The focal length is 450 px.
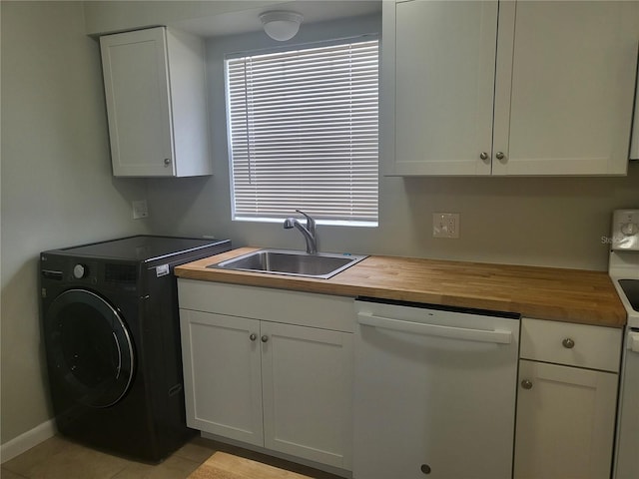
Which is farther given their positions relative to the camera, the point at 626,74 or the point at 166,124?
the point at 166,124

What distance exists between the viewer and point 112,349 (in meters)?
2.13

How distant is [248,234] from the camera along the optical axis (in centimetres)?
268

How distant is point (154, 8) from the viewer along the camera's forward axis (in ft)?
7.51

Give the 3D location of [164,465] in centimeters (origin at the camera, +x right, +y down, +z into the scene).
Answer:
(-74, 108, 218)

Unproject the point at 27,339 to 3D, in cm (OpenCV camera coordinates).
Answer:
(-146, 50, 228)

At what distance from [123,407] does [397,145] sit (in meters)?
1.75

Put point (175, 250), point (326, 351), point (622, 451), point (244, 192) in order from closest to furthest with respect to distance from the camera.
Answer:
point (622, 451) → point (326, 351) → point (175, 250) → point (244, 192)

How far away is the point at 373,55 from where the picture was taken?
2246 millimetres

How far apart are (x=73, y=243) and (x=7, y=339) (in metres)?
0.56

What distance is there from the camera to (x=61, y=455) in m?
2.26

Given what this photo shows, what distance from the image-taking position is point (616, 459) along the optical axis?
4.80 ft

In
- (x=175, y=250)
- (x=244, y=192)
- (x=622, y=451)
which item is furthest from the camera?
(x=244, y=192)

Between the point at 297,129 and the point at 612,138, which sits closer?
the point at 612,138

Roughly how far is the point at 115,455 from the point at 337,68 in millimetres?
2255

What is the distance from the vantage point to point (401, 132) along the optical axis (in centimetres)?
192

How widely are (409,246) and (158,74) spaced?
5.17 ft

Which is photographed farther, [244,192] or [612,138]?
[244,192]

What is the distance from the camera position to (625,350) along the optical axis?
55.7 inches

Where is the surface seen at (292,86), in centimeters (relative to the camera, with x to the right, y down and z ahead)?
(-15, -83, 247)

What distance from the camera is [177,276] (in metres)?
2.18

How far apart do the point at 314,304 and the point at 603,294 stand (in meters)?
1.07

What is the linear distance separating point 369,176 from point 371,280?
72cm
